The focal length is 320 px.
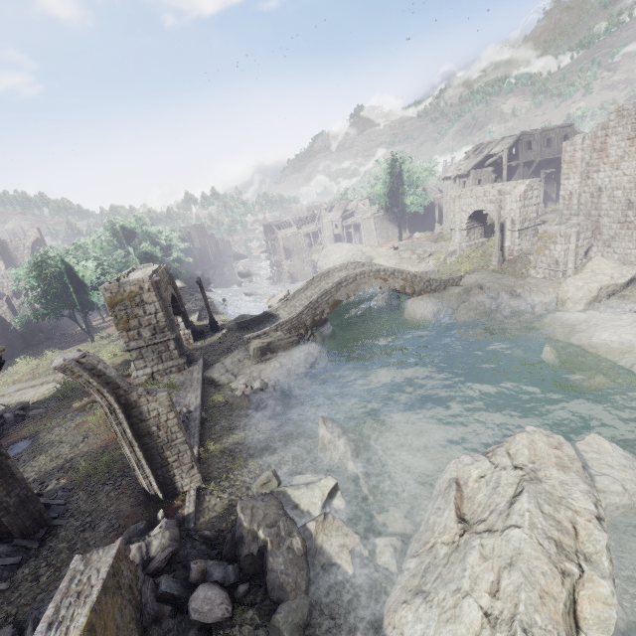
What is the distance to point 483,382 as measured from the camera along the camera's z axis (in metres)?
16.9

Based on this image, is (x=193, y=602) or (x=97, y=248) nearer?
(x=193, y=602)

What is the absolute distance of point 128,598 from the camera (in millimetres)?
6398

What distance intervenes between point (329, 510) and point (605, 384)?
45.4 feet

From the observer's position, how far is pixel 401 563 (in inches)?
345

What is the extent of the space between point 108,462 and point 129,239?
40818mm

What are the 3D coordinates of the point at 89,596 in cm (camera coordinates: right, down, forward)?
(-401, 491, 560)

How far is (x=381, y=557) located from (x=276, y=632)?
3.32 meters

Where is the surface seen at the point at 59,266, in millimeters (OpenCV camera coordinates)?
(-21929, -4335, 26938)

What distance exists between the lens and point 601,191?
2153 centimetres

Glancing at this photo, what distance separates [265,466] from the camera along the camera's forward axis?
12273 mm

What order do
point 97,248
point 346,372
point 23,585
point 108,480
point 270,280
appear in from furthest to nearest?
point 270,280 > point 97,248 > point 346,372 > point 108,480 > point 23,585

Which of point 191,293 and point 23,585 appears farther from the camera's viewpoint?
point 191,293

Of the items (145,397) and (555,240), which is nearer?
(145,397)

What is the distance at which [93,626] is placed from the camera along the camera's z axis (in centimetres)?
519

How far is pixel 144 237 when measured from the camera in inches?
1756

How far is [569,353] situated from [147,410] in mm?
19960

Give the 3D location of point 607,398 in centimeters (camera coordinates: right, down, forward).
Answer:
(1244, 348, 1366)

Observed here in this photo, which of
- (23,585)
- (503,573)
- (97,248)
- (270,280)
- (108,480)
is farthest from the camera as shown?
(270,280)

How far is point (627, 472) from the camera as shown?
9438mm

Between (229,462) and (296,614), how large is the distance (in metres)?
6.21

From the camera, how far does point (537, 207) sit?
27.8 m

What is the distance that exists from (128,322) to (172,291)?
5.07 metres
